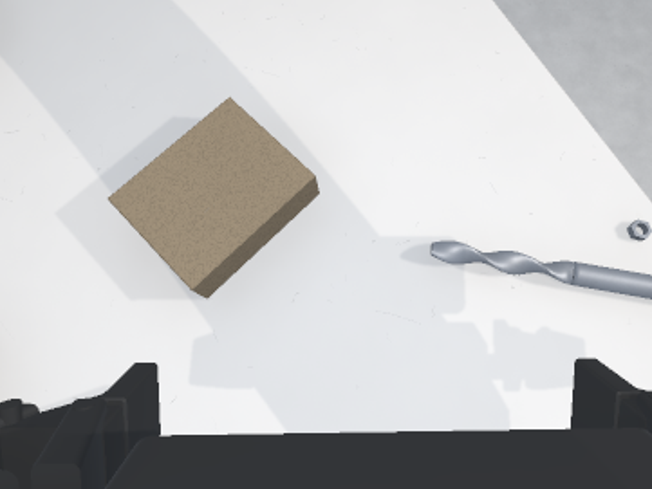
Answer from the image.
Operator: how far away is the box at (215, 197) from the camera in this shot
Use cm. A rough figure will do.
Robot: I'd estimate 24 cm.
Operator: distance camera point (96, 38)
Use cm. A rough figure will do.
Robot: Close to 31 cm.
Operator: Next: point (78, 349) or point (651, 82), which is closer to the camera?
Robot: point (78, 349)
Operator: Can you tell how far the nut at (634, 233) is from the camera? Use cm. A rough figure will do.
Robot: Around 24 cm.
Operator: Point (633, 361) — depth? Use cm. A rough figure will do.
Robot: I'd estimate 23 cm.
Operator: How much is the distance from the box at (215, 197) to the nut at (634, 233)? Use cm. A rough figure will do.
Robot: Close to 22 cm.
